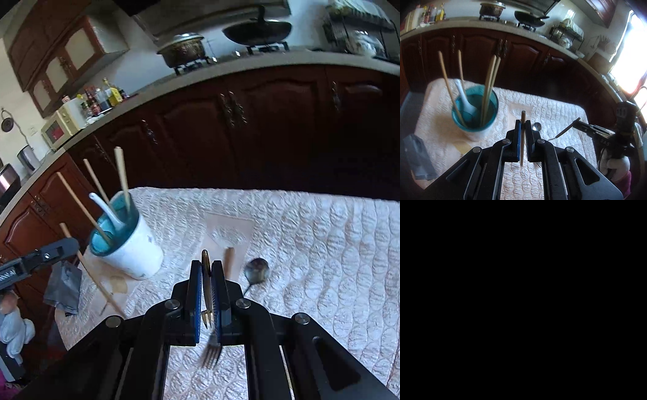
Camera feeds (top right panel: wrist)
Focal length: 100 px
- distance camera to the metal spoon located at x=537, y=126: 14.5 inches
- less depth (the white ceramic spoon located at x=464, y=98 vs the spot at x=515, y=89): the white ceramic spoon located at x=464, y=98
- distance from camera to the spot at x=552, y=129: 15.8 inches
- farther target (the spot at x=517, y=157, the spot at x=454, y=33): the spot at x=454, y=33
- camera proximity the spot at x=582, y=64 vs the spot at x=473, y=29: the spot at x=473, y=29
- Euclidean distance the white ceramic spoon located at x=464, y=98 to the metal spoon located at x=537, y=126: 11.1 inches
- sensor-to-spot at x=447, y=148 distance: 7.6 inches
